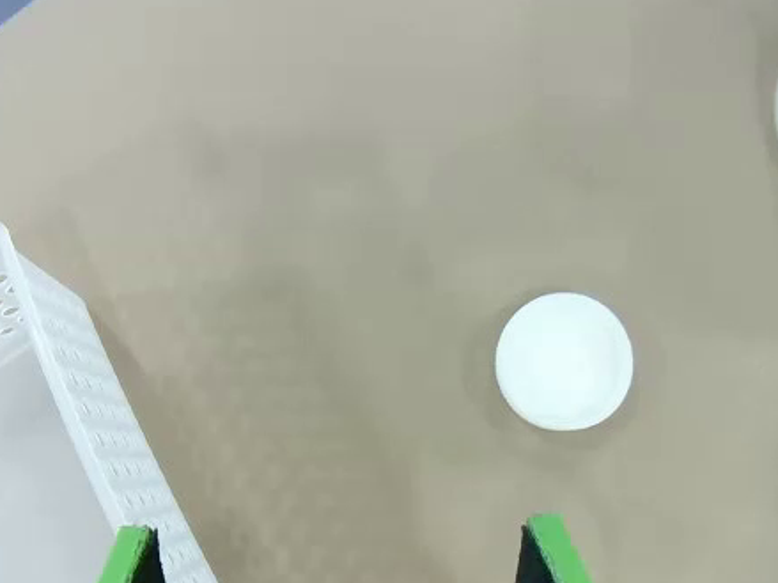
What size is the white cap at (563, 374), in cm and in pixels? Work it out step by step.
Actual size ≈ 5.3 cm
Endpoints: (563, 293), (563, 429)
Size in the image = 429 − 293 = 136 px
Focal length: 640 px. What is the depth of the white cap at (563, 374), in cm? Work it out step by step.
Distance from the camera = focal length × actual size ÷ size in the image = 640 × 5.3 ÷ 136 = 24.9 cm
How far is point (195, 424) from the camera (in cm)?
25.8
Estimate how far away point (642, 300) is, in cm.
24.6
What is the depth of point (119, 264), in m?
0.271
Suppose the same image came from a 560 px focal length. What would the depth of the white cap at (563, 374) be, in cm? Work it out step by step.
Distance from the camera = focal length × actual size ÷ size in the image = 560 × 5.3 ÷ 136 = 21.8 cm
